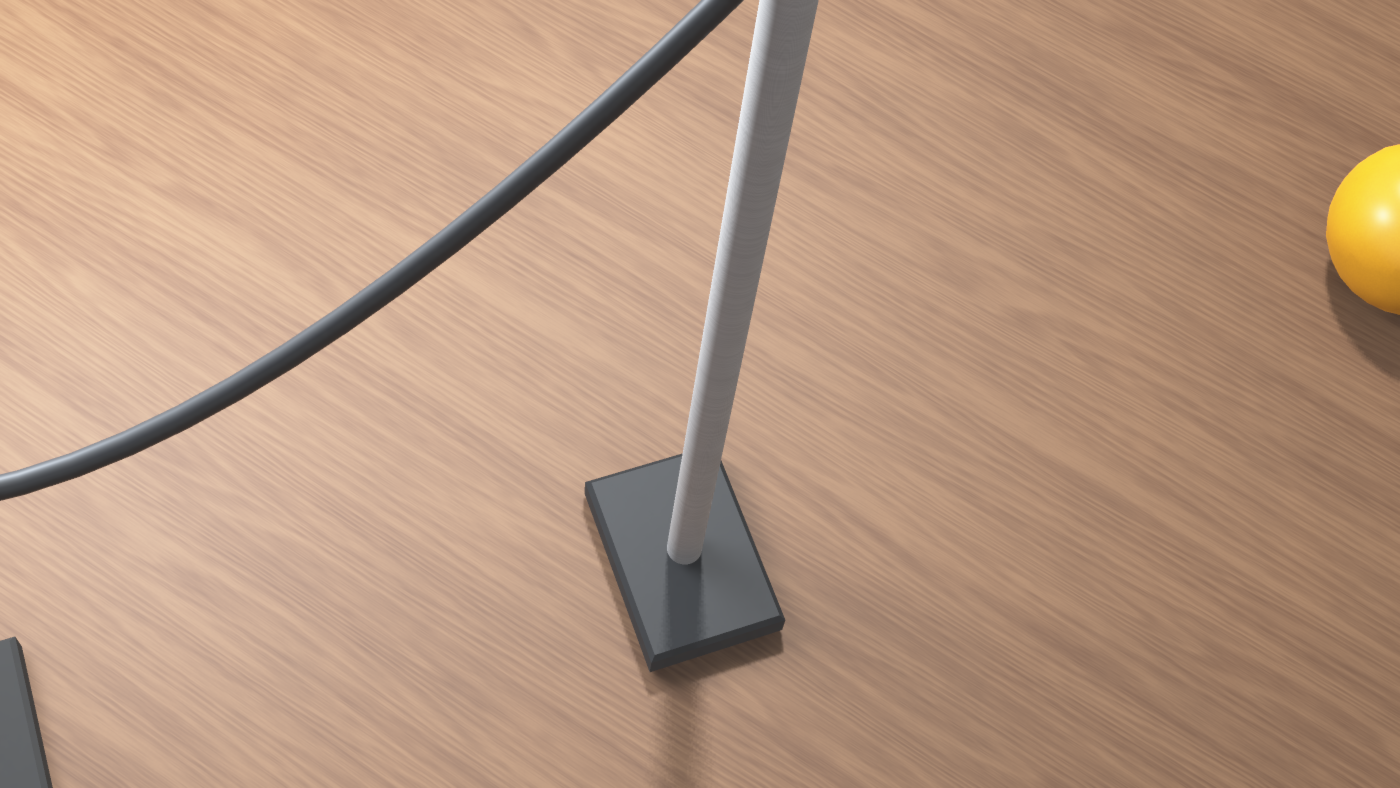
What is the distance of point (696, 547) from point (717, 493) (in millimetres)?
35

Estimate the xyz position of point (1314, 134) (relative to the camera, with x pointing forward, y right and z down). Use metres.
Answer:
(0.892, 0.287, -0.121)

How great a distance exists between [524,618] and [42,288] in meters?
0.250

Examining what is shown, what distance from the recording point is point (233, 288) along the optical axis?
0.808 meters

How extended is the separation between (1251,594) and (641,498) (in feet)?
0.829

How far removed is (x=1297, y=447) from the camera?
81.5 cm

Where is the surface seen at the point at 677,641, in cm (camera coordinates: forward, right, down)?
(73.6, -0.9, 9.5)

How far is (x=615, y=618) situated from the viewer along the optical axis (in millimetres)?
754

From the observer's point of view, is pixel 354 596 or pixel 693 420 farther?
pixel 354 596

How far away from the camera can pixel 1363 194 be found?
0.811 meters

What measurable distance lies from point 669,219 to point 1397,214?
30.8cm

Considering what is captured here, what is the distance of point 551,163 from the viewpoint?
0.475 m

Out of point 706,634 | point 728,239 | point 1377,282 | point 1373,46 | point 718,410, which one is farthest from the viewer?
point 1373,46

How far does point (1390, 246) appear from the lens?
80.1cm

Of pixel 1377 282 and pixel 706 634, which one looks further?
pixel 1377 282

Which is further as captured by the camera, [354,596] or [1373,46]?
[1373,46]

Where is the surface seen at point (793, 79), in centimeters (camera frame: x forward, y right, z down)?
(47.4, 2.3, -7.8)

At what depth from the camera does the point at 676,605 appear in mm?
743

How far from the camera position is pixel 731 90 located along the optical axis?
877 mm

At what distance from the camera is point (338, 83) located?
0.861 m

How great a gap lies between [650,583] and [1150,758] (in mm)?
207

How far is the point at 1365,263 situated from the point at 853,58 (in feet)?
0.810

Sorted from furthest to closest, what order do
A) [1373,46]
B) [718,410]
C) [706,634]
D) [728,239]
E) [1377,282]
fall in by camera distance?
[1373,46] → [1377,282] → [706,634] → [718,410] → [728,239]
